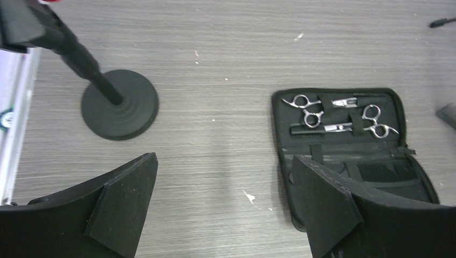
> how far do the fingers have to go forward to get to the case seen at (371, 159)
0.111 m
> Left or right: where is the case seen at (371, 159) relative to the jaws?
Right
